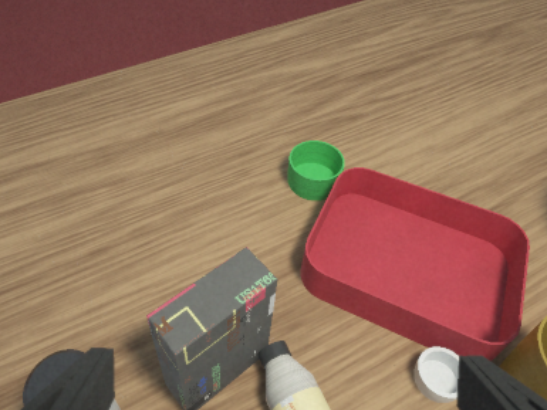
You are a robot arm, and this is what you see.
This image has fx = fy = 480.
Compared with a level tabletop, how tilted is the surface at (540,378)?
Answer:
Roughly 89°
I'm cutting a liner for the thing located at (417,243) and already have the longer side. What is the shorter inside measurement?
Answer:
Roughly 16.0 centimetres
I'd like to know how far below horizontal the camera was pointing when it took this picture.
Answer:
Roughly 52°
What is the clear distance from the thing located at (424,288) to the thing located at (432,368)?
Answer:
Roughly 0.5 centimetres
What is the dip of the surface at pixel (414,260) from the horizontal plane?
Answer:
Roughly 0°
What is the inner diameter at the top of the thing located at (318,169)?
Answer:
Roughly 6.5 centimetres
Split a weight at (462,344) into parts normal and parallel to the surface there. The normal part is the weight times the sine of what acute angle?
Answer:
Roughly 0°
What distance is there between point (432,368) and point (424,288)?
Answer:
Roughly 8.8 centimetres
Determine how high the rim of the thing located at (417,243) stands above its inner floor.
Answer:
Roughly 4.9 centimetres
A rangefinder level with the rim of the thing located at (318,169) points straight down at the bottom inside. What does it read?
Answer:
Roughly 3.9 centimetres
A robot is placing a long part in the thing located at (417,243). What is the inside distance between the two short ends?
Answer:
Roughly 21.0 centimetres
